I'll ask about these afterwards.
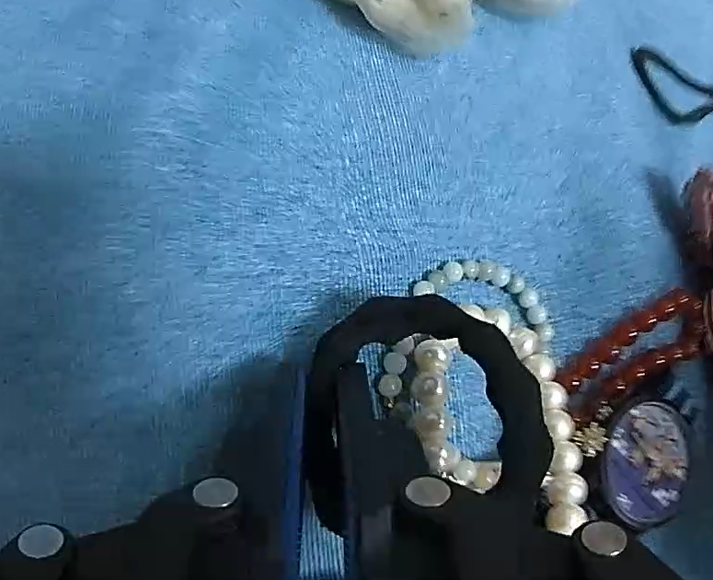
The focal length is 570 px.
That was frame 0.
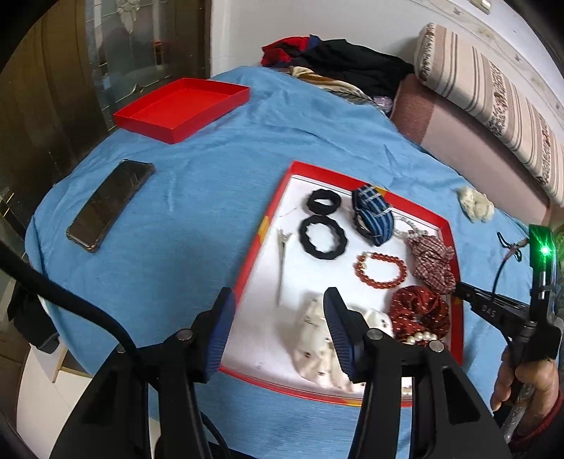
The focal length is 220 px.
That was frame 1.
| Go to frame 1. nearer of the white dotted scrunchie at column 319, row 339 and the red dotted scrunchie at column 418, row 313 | white dotted scrunchie |
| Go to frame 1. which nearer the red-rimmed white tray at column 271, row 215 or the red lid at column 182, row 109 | red-rimmed white tray |
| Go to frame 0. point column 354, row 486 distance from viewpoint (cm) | 9 |
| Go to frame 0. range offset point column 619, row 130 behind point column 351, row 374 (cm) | 8 |
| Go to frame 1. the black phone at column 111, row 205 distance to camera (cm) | 23 |
